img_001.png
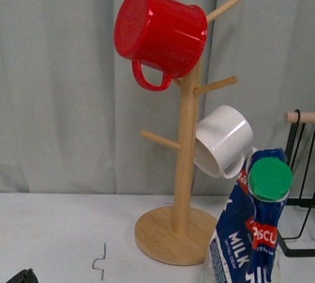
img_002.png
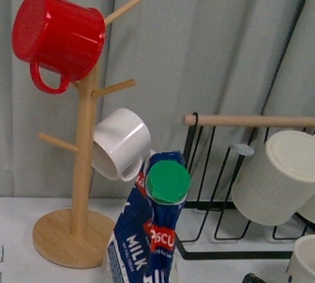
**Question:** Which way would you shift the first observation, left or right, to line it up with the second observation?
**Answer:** left

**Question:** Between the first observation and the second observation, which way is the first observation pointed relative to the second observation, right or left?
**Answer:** left

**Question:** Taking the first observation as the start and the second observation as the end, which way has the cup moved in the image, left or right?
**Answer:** left

